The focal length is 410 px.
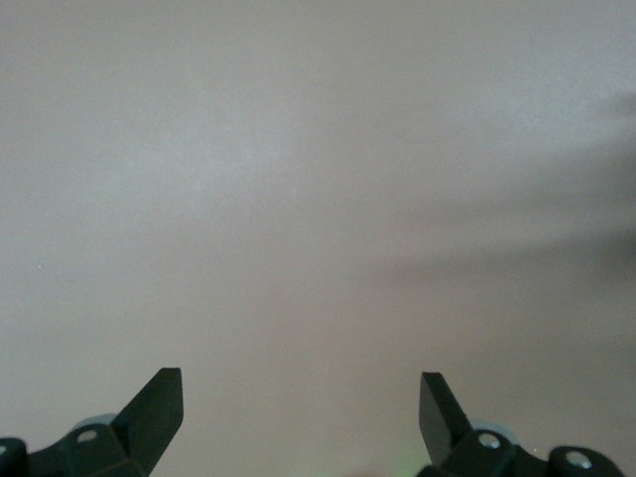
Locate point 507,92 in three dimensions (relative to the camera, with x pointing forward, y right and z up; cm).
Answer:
(59.2, 28.0, 21.7)

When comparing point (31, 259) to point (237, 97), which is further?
point (31, 259)

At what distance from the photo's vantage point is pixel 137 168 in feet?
2.084

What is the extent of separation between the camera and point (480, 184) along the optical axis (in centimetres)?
61.3

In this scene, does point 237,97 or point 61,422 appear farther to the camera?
point 61,422

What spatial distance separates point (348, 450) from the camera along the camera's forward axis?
68.7 cm

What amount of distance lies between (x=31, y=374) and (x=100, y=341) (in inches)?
5.46

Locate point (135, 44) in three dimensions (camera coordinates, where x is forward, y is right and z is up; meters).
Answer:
(0.609, -0.273, 0.290)

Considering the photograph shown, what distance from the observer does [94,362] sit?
2.250 feet

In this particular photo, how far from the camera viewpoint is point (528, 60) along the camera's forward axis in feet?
1.915

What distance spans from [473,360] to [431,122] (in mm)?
387

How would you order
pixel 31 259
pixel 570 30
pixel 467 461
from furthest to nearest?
pixel 31 259, pixel 570 30, pixel 467 461

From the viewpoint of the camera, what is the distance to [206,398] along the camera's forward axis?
2.248 ft

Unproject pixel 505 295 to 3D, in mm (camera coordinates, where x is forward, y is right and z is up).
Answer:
(635, 300, -92)

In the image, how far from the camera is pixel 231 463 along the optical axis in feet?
2.301

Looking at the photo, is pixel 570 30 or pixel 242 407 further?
pixel 242 407

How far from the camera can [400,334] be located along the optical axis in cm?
65.3

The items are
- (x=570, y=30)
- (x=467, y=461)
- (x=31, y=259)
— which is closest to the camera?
(x=467, y=461)

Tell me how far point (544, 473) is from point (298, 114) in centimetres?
57.6

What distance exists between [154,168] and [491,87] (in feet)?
1.725

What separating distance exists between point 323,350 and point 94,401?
1.333 feet

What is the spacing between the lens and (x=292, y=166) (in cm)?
62.3

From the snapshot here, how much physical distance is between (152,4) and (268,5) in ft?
0.563
